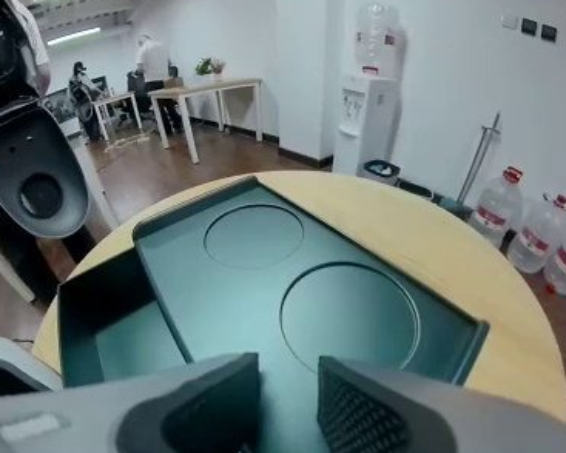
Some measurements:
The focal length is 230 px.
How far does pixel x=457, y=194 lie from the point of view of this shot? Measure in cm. The depth is 135.8 centimetres.
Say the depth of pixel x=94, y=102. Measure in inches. Approximately 115.8 inches.
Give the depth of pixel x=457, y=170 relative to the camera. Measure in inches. It's about 50.9 inches away.
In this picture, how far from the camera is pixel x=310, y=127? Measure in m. Close to 1.773 metres.
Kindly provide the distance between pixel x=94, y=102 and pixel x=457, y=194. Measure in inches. My estimate is 189.4 inches.
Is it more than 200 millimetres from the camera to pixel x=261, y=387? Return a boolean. False
